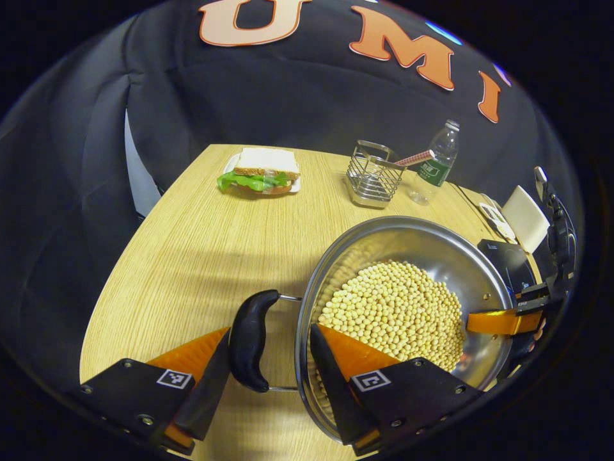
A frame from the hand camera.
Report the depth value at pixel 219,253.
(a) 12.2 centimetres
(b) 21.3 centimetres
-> (b) 21.3 centimetres
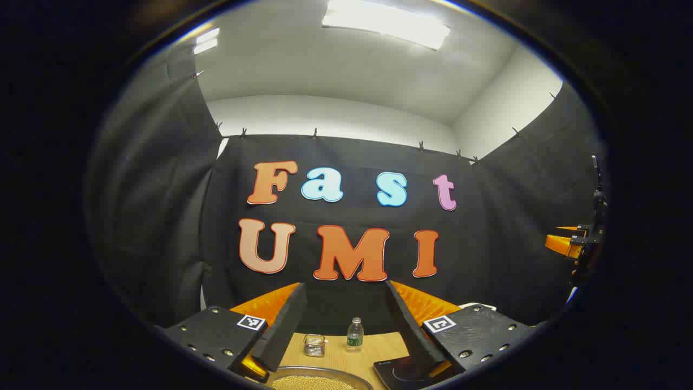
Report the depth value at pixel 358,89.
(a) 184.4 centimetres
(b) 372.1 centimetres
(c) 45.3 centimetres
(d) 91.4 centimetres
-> (a) 184.4 centimetres
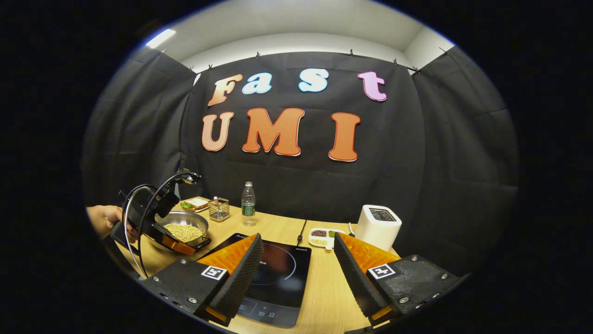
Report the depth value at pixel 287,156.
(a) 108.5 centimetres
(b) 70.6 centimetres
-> (b) 70.6 centimetres
